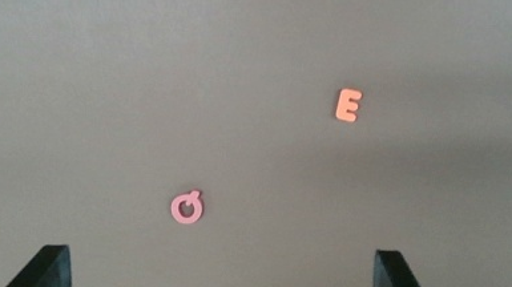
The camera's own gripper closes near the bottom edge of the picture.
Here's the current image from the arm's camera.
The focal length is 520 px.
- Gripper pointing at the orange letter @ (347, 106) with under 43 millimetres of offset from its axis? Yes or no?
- no
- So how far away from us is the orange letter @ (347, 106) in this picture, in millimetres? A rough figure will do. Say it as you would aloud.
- five hundred twenty-seven millimetres
